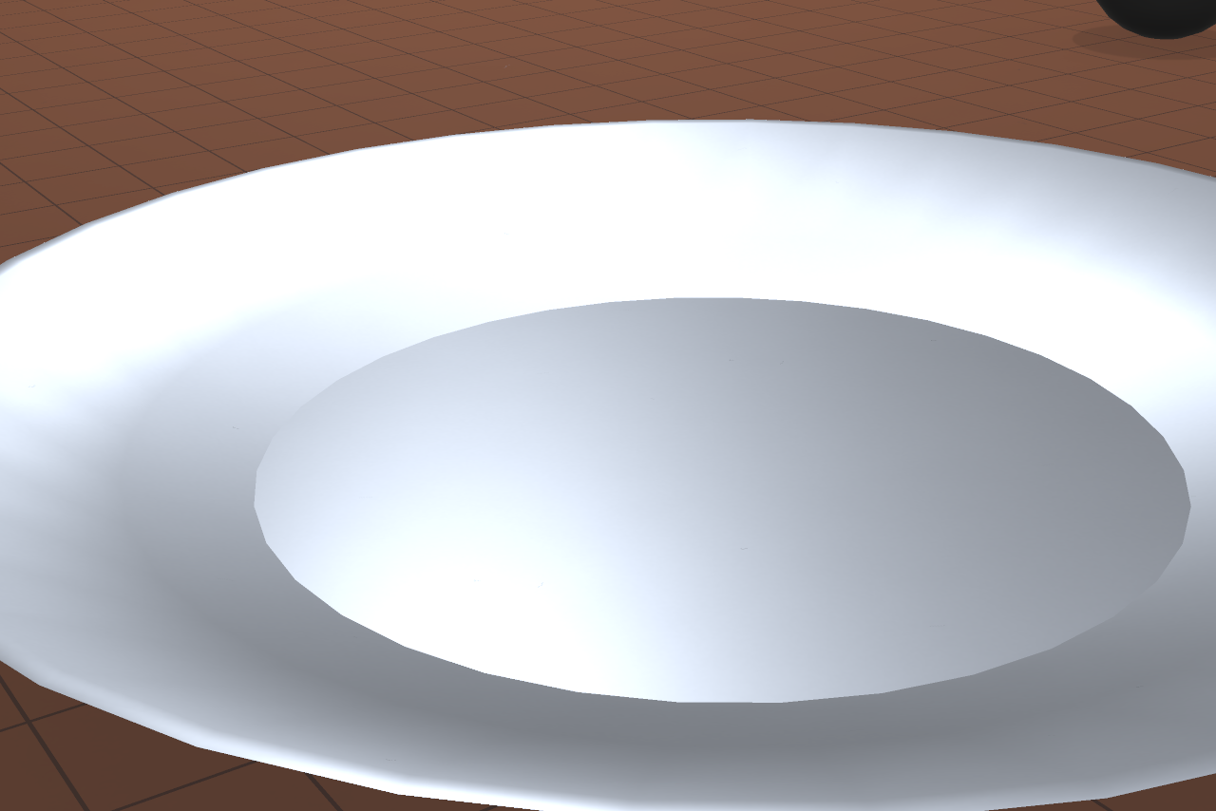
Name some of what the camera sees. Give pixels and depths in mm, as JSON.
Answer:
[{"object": "plate", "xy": [635, 468], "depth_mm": 264}]

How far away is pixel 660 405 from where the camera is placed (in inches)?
11.22

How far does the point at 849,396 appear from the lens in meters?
0.287

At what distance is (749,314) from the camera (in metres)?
0.322

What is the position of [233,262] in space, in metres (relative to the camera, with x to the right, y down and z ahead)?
(-0.066, -0.025, 0.315)

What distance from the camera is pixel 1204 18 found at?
52.7 centimetres

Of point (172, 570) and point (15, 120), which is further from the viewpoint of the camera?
point (15, 120)

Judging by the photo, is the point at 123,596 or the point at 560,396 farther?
the point at 560,396

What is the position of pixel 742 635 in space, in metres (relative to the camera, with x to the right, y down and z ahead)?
(0.016, 0.028, 0.220)

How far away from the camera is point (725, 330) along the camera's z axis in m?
0.315

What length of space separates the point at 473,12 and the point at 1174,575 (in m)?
0.415

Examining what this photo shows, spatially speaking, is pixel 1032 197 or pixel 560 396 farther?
pixel 1032 197

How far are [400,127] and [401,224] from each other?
13.2 cm

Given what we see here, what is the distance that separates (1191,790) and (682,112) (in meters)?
0.304

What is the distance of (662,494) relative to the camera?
0.840 feet

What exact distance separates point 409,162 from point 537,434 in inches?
3.72

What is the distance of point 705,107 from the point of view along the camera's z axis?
18.77 inches

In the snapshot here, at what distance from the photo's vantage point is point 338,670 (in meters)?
0.205
